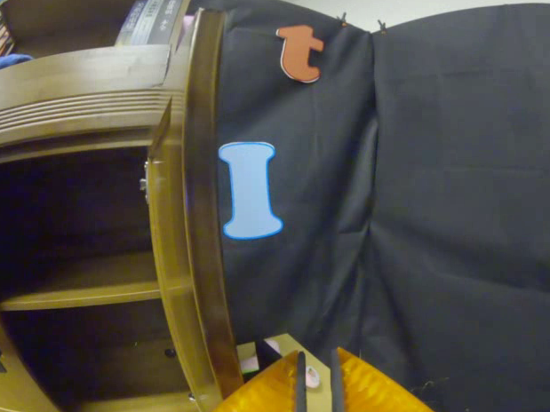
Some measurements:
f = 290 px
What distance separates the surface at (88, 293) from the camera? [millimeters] 296 mm
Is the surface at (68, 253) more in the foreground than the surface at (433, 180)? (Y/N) Y
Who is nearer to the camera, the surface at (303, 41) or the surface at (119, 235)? the surface at (119, 235)
